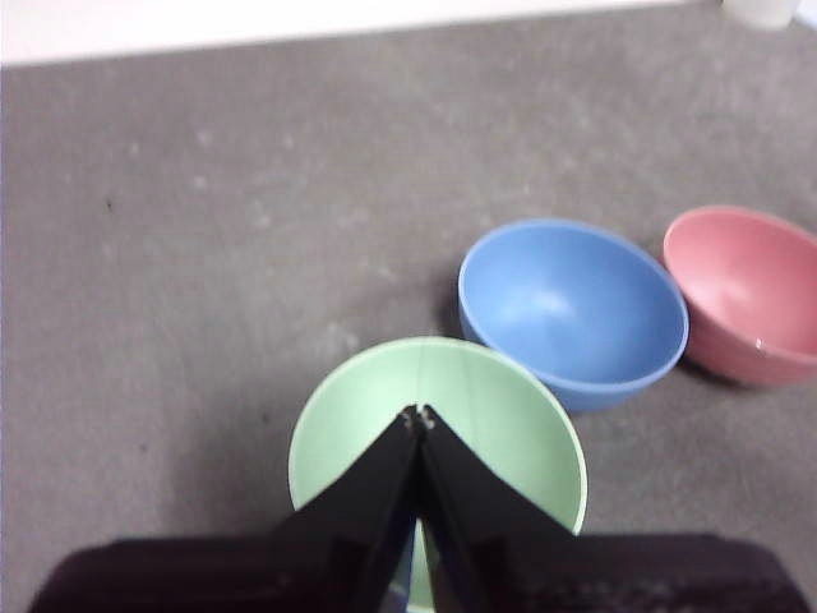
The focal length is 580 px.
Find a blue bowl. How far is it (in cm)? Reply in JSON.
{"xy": [559, 294], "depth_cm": 44.6}
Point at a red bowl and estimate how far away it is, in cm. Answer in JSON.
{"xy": [742, 264], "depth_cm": 48.1}
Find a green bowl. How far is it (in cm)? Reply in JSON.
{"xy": [494, 405], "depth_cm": 34.2}
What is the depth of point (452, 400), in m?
0.355
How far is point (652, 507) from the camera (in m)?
0.364
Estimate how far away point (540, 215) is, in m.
0.545
